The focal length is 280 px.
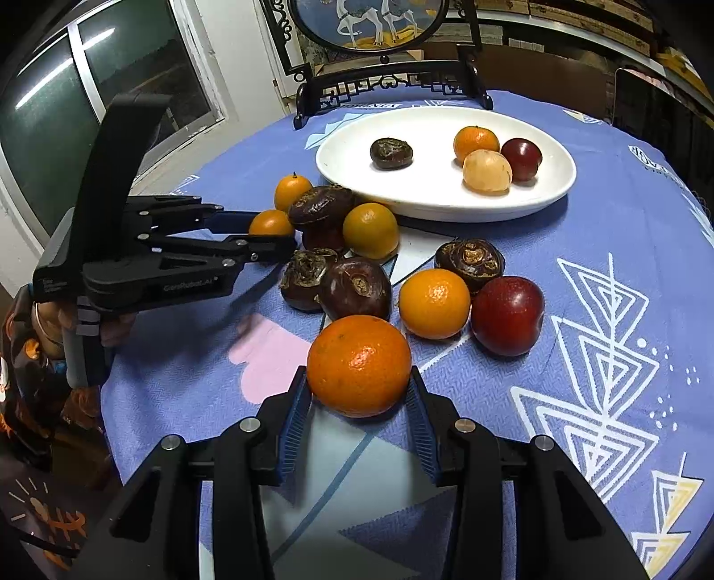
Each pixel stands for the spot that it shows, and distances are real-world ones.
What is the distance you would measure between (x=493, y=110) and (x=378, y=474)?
1.846 feet

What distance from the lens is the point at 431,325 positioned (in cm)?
12.5

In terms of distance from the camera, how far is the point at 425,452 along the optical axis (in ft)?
0.250

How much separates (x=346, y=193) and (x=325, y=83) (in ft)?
1.523

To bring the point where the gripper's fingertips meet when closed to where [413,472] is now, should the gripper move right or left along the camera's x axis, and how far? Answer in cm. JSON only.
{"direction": "right", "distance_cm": 2.3}

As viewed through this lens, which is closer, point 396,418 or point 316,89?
point 396,418

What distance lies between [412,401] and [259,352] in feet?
0.323

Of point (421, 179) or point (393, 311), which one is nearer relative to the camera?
point (393, 311)

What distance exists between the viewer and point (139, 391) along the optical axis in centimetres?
15.2

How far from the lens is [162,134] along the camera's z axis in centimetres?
87.9

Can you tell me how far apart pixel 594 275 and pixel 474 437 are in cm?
15.9

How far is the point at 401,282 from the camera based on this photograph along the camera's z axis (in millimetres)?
170

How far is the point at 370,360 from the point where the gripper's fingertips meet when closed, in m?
0.035

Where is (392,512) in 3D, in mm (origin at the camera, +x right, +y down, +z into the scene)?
(14, 89, 92)

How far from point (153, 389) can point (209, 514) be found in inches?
4.04

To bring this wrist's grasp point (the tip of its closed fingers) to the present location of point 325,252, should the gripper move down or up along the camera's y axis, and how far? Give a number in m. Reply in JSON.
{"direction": "up", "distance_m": 0.068}

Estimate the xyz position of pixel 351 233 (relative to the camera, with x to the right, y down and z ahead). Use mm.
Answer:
(-4, -44, 168)

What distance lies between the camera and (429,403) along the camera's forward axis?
0.288ft

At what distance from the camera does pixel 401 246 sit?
187mm

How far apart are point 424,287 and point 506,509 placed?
0.112 m

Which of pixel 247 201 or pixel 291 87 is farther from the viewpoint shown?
pixel 291 87

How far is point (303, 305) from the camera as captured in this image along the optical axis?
16.0cm

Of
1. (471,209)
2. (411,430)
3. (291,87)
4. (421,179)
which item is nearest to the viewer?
(411,430)

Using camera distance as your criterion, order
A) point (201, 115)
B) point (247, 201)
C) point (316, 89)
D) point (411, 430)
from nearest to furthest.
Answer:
point (411, 430) < point (247, 201) < point (316, 89) < point (201, 115)

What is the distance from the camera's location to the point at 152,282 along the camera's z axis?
9.8 cm

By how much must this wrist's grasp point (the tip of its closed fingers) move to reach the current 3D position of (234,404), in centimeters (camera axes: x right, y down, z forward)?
(-7.2, 2.1, 0.8)

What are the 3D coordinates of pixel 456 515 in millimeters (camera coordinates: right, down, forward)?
(23, 49, 47)
